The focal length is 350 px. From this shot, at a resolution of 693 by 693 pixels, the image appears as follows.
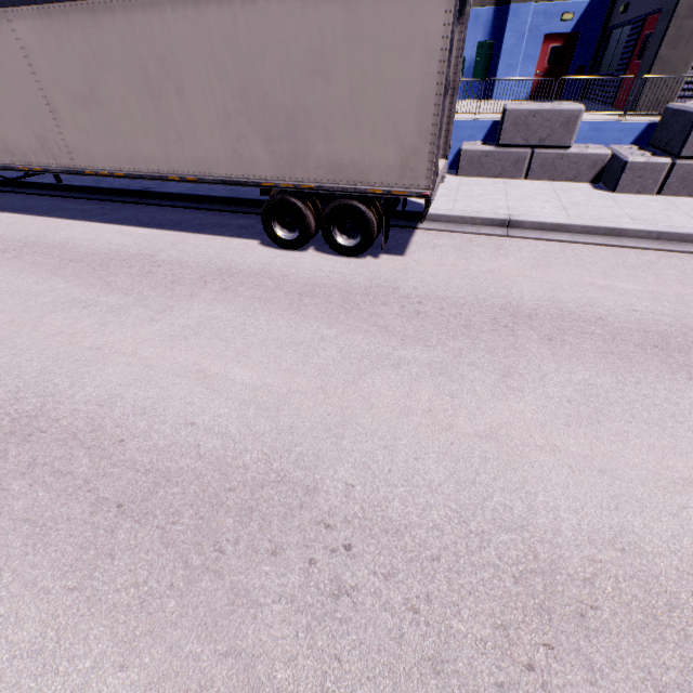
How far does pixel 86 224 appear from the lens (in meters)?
8.67

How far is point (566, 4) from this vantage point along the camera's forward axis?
15.1 m

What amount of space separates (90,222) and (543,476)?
35.8 ft

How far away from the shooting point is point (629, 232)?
7121mm

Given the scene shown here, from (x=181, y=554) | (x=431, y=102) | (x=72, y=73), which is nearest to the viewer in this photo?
(x=181, y=554)

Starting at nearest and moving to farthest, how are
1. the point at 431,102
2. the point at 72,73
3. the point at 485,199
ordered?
1. the point at 431,102
2. the point at 72,73
3. the point at 485,199

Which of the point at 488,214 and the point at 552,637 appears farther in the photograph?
the point at 488,214

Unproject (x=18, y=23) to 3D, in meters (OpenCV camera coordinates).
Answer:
(-5.72, -5.64, 6.05)

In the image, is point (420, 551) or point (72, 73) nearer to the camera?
point (420, 551)

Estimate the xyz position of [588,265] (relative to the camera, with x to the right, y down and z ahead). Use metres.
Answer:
(4.45, -1.48, 6.37)

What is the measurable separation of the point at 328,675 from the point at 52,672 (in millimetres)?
1687

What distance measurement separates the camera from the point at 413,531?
108 inches

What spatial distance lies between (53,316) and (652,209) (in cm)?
1218

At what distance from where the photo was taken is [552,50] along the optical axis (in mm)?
16156

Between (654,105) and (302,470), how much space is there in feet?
43.7

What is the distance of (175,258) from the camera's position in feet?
22.8

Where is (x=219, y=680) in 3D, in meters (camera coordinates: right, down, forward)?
(-0.76, 2.00, 2.08)

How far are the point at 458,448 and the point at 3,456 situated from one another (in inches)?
173

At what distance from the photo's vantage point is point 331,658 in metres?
2.14

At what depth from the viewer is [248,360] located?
4.42 meters

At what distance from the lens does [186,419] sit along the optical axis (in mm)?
3666

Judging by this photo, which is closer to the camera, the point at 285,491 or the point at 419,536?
the point at 419,536

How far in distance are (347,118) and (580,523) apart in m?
5.91
